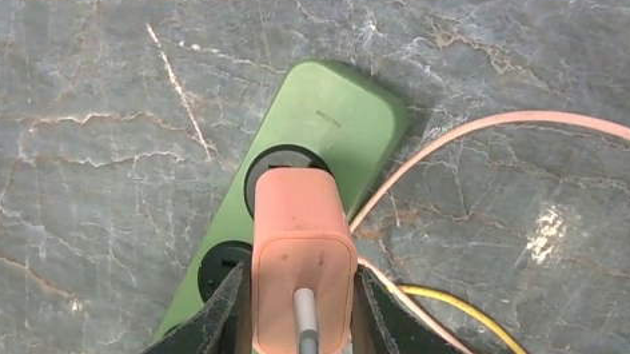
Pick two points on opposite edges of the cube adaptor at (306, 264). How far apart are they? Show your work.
True size ≈ 2.7 cm
Edges: (252, 264), (357, 264)
Apparent size = 357 − 252 = 105 px
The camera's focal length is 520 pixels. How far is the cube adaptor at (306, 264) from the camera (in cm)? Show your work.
Depth = focal length × true size ÷ apparent size = 520 × 2.7 ÷ 105 = 13.4 cm
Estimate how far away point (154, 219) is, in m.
0.253
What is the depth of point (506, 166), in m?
0.199
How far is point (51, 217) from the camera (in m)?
0.273
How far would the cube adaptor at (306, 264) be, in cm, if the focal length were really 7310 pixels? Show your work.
Depth = focal length × true size ÷ apparent size = 7310 × 2.7 ÷ 105 = 188.0 cm
